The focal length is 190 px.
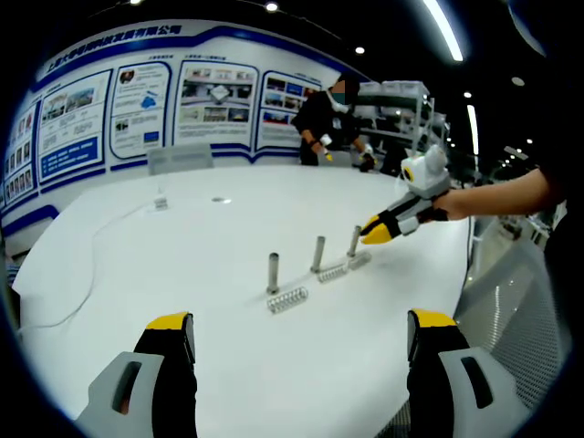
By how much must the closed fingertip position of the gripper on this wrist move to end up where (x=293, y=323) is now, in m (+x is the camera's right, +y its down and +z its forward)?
(-0.009, 0.056, 0.086)

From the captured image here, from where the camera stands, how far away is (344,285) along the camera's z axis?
0.27 m

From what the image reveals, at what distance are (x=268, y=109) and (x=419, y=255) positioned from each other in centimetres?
240.1

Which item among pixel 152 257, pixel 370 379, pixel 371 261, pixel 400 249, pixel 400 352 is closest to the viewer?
pixel 370 379

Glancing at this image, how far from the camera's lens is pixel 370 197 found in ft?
2.51

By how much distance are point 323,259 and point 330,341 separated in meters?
0.16

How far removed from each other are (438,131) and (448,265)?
3.38 metres

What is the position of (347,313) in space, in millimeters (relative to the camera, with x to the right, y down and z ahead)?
(62, 113, 221)

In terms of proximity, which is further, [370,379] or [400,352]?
[400,352]

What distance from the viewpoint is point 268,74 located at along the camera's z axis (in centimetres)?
187.7

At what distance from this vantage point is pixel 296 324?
0.20 m

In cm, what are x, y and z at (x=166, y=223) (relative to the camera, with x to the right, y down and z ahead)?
(-30.4, -0.2, 37.4)

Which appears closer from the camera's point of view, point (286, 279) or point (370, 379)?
point (370, 379)

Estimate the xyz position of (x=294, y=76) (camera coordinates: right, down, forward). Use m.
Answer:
(-0.051, -2.001, 2.069)

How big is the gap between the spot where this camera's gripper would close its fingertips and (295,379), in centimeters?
8.8

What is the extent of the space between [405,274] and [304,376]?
253 mm

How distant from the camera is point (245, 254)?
0.32 m

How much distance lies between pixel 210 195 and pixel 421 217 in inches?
22.54

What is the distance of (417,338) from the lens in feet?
0.22

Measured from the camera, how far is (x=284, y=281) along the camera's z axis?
0.879ft

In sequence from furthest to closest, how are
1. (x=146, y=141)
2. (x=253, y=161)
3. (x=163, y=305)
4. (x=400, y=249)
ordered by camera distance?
(x=253, y=161), (x=146, y=141), (x=400, y=249), (x=163, y=305)

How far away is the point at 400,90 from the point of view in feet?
5.91

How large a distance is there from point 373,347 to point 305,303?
10.3 centimetres

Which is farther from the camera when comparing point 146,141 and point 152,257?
point 146,141

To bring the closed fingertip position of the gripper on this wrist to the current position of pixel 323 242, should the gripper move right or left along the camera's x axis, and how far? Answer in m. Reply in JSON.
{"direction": "right", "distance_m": 0.032}

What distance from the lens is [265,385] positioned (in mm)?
128

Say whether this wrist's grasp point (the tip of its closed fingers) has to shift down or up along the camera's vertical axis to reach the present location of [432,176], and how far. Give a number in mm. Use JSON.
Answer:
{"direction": "up", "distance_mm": 132}
